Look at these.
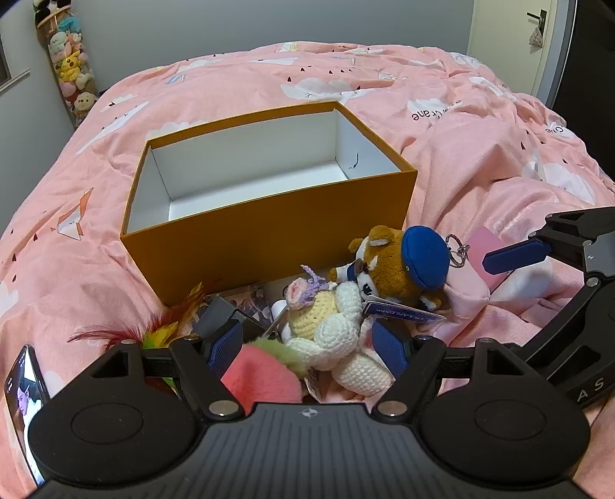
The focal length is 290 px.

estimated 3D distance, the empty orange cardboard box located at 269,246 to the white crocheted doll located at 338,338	12.6 cm.
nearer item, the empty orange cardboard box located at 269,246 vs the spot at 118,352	The spot at 118,352.
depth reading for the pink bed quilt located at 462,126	38.6 cm.
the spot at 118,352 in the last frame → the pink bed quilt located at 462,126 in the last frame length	50.3 cm.
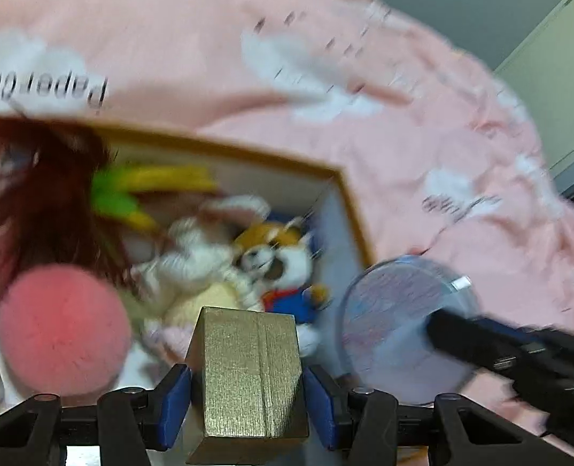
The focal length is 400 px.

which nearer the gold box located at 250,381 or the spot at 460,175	The gold box located at 250,381.
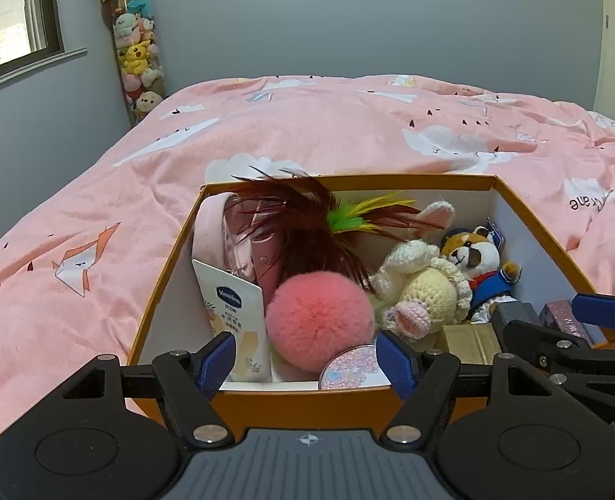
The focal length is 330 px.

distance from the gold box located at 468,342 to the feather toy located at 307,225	16.4 cm.
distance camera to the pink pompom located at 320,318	23.3 cm.
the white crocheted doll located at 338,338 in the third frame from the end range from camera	20.9 cm.
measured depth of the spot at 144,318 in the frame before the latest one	25.0 cm.
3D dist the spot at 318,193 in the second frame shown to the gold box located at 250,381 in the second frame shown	21.6 cm.
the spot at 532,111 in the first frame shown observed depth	54.2 cm.
